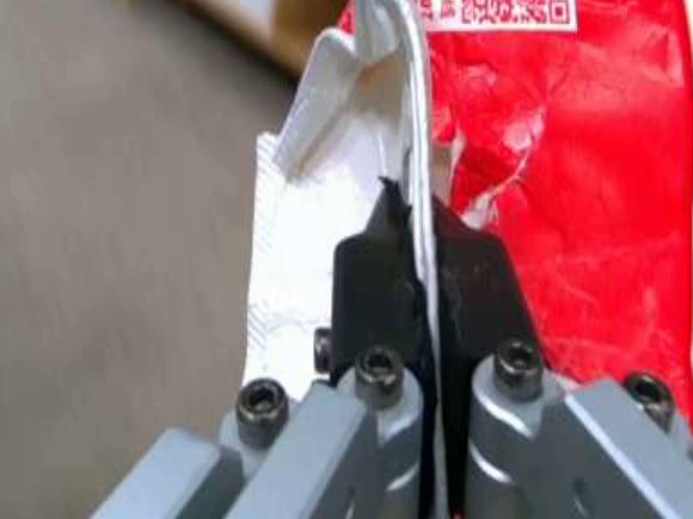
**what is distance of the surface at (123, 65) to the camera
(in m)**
1.31 m

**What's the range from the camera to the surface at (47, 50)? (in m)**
1.26 m

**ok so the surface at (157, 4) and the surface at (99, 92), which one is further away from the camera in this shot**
the surface at (157, 4)

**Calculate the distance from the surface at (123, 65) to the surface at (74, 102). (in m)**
0.20 m

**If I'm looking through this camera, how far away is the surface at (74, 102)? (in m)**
1.14 m

